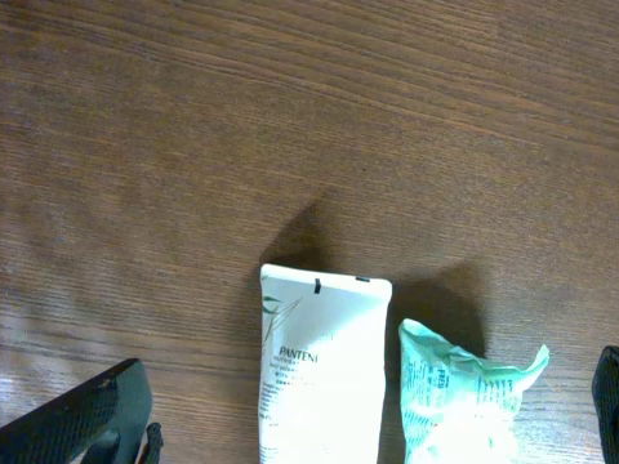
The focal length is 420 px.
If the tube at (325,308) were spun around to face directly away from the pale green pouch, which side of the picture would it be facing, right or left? left
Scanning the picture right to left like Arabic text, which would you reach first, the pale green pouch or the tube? the pale green pouch
